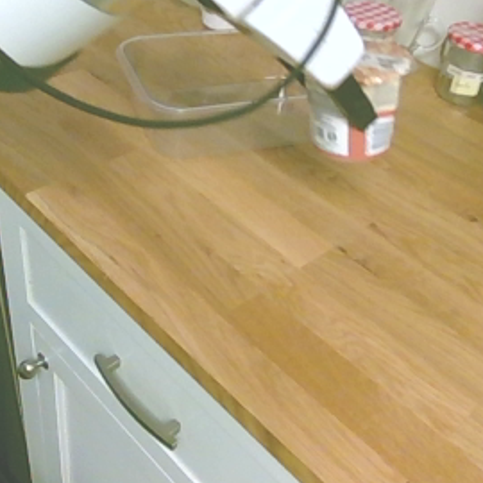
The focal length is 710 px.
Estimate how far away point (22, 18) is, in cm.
36.4
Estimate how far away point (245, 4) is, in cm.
42.7
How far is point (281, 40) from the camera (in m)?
0.433
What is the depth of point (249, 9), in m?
0.425
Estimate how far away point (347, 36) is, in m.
0.447
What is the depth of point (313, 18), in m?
0.433
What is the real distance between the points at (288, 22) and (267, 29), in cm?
1.4
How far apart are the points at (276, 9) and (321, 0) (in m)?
0.029
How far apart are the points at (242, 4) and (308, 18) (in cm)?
4.1
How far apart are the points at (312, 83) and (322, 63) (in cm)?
16.5
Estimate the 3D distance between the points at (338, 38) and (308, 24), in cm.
2.4
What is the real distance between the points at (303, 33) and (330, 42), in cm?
2.0
